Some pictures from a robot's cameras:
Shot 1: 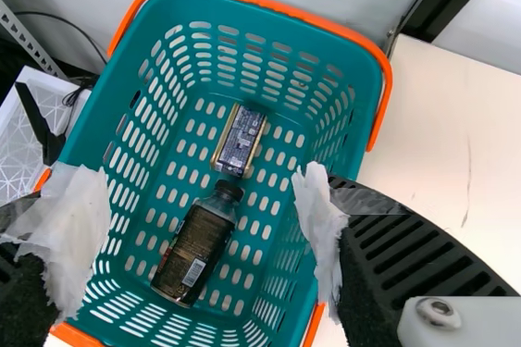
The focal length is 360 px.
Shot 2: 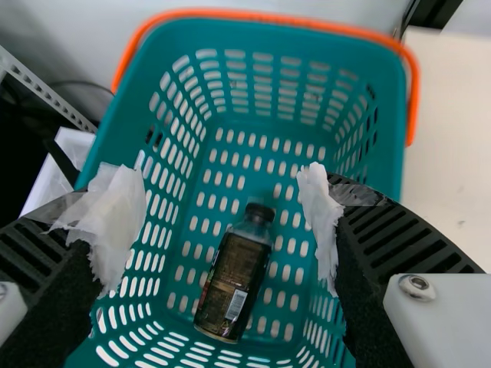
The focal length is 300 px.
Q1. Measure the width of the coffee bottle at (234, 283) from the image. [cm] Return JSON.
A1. {"result_cm": 6.2}

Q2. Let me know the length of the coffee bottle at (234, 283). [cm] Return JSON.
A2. {"result_cm": 16.2}

